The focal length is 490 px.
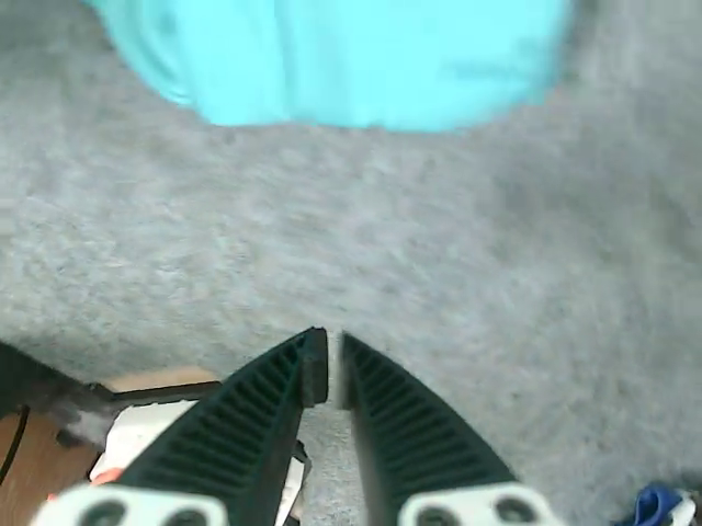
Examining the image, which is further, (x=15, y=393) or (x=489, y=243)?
(x=15, y=393)

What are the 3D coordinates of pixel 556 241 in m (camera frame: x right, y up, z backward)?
(0.078, 0.009, -0.197)

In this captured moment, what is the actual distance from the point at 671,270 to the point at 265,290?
16.8 centimetres

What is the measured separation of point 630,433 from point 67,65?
291 mm

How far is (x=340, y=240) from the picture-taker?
0.662 ft

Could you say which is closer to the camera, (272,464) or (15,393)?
(272,464)

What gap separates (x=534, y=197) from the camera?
0.620ft

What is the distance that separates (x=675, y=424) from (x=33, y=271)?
306 mm

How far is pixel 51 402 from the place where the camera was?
25.5 cm

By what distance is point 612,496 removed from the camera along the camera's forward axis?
0.270 m

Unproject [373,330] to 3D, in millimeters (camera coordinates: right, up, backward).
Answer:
(5, -30, -223)

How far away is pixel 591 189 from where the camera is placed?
7.32 inches

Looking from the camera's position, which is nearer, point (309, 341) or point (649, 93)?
point (309, 341)

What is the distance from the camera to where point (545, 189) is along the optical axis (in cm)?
18.7

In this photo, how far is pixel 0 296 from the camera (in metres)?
0.223

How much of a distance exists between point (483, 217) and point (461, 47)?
0.212 ft

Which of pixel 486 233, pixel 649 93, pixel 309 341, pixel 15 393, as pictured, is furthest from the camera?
pixel 15 393

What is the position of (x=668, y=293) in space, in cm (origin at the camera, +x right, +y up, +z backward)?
(12.7, -1.2, -20.5)

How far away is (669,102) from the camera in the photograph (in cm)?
17.0

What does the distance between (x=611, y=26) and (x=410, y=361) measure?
0.153m

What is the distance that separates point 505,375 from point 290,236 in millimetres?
119

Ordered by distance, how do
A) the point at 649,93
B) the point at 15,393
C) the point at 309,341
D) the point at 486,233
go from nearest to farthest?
the point at 309,341 < the point at 649,93 < the point at 486,233 < the point at 15,393

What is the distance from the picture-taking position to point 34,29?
0.551 ft
